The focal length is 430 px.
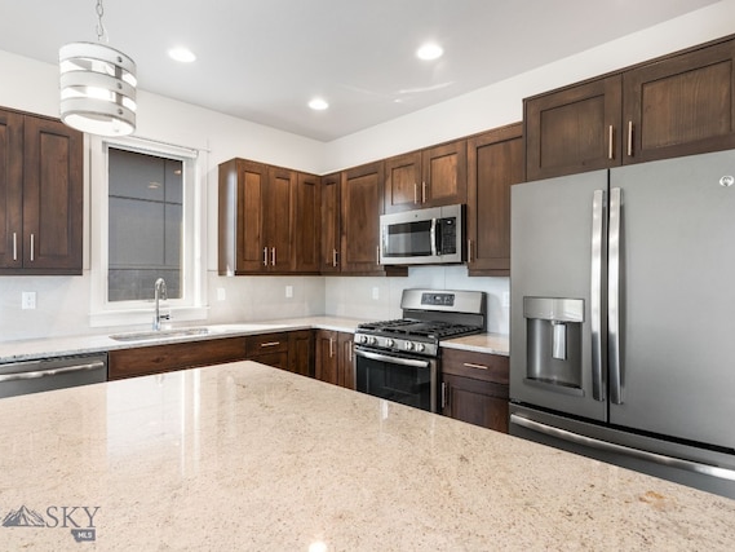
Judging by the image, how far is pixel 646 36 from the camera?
101 inches

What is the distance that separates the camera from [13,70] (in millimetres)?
2743

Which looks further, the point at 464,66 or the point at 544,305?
the point at 464,66

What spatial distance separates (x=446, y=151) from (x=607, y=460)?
7.23 feet

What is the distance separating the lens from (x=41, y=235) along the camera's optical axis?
256 cm

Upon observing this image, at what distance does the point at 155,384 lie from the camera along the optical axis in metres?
1.54

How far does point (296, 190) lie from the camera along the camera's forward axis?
394 centimetres

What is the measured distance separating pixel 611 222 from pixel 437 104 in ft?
7.12

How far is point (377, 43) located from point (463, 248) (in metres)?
1.45

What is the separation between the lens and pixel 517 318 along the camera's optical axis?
2244mm

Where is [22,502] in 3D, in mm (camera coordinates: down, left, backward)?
(399, 609, -739)

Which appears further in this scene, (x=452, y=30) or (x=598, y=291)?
(x=452, y=30)

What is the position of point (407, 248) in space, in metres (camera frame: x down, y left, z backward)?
(-0.21, -0.31, -3.37)

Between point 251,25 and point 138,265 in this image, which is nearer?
point 251,25

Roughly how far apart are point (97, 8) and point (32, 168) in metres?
1.00

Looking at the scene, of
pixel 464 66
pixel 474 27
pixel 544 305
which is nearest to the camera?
pixel 544 305

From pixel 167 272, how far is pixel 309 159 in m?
1.88

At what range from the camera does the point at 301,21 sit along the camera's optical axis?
243 cm

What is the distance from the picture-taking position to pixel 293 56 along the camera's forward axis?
282cm

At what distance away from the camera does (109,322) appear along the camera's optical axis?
314 centimetres

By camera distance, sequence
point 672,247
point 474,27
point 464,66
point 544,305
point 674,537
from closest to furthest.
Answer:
point 674,537, point 672,247, point 544,305, point 474,27, point 464,66

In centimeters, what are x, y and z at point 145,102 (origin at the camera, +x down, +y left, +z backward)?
(-136, 174, -331)

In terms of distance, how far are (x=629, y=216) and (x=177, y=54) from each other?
2.79 metres
